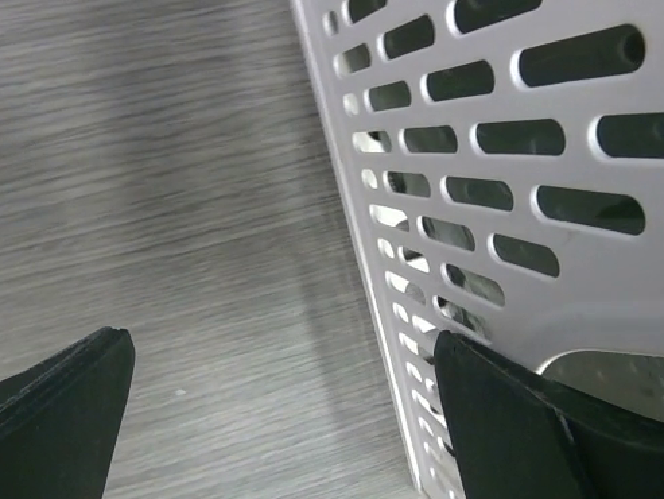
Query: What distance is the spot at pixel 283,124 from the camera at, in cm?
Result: 18.6cm
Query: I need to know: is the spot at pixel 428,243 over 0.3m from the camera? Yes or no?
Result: No
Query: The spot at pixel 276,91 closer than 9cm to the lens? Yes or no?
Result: No
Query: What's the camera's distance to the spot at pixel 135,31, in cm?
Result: 16.6cm
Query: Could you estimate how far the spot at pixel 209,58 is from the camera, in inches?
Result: 6.9in
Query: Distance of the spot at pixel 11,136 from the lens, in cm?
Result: 16.1cm
